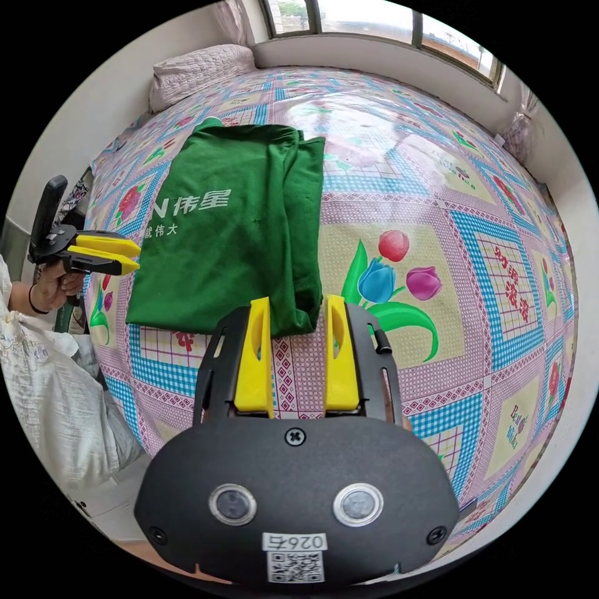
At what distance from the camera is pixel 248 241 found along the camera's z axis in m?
0.206

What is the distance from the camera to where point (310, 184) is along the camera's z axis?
0.748 ft

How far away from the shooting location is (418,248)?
0.675 feet

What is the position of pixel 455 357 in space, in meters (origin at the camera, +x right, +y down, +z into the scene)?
(0.205, 0.071, 0.172)

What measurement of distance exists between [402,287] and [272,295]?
0.517ft

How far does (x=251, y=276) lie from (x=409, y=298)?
0.195m

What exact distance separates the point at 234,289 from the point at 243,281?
1.5 centimetres

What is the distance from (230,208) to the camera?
0.218 metres

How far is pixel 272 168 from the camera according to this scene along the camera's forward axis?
0.719ft

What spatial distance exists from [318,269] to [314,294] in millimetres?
29

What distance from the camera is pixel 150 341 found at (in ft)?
0.699

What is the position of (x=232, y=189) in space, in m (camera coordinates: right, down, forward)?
(-0.107, -0.176, 0.226)

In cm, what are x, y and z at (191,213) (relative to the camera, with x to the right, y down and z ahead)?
(-17.2, -14.1, 22.2)

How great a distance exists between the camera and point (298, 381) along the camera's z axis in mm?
188

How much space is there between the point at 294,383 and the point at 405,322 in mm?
148

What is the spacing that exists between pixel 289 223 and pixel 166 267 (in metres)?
0.196

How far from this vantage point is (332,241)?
0.223m

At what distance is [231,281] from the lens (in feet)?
0.677
